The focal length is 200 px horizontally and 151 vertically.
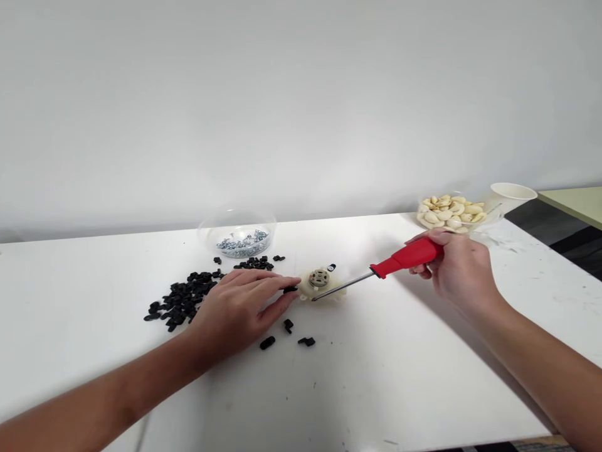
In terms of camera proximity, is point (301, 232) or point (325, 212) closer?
point (301, 232)

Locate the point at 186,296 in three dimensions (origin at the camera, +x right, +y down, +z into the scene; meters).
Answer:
(-0.176, 0.143, 0.297)

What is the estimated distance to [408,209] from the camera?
0.56 m

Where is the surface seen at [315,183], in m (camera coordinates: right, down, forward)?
(0.033, -0.129, 0.451)

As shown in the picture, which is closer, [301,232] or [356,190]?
[301,232]

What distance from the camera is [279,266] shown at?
1.135 feet

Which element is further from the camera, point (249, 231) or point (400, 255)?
point (249, 231)

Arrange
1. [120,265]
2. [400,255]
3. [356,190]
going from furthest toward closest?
[356,190]
[120,265]
[400,255]

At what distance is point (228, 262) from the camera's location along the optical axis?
13.79 inches

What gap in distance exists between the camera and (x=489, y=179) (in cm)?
54.1

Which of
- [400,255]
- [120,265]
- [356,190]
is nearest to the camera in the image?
[400,255]

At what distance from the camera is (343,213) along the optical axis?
52.3 cm

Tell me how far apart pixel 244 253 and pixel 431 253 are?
284 mm

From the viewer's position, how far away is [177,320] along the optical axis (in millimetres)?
272

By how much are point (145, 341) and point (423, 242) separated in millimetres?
395

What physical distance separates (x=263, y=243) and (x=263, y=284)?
14.8 centimetres

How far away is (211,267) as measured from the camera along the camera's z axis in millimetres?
339

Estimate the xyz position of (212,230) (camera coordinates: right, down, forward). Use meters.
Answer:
(-0.189, 0.013, 0.414)

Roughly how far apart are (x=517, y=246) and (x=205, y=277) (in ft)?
1.86

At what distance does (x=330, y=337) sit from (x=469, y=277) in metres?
0.19

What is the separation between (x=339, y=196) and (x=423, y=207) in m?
0.18

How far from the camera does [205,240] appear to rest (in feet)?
1.29

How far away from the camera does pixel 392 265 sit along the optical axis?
0.834 ft
